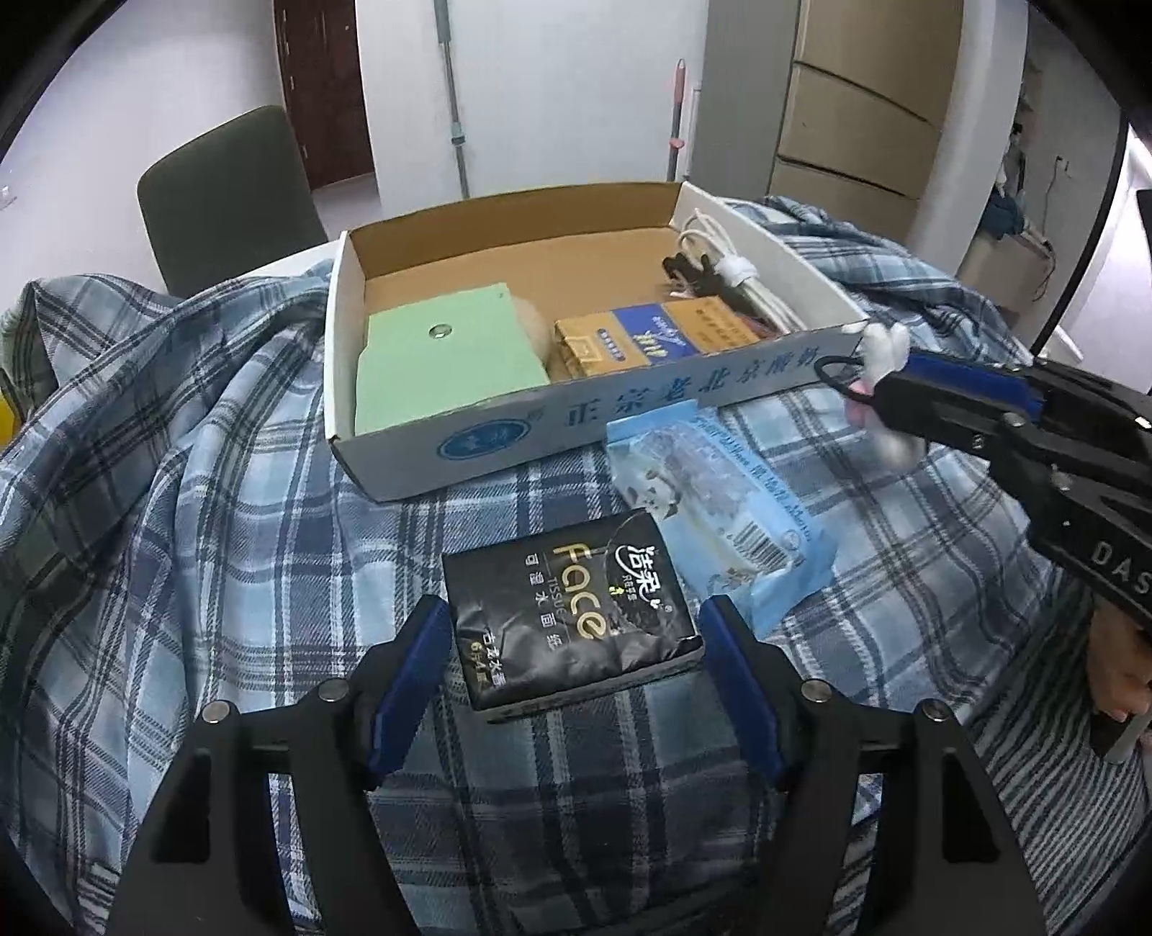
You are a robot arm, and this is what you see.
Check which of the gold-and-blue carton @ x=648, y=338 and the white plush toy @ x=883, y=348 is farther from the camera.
The gold-and-blue carton, I'd say.

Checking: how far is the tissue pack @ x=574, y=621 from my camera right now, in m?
It's 0.111 metres away.

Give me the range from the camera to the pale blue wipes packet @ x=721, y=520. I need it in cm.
Looks like 11.6 centimetres.

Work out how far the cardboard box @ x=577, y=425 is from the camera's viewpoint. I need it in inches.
About 6.2 inches.

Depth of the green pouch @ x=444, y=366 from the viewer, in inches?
Roughly 6.2 inches.

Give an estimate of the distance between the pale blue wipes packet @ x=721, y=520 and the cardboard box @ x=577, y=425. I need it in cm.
Approximately 6.4 centimetres.

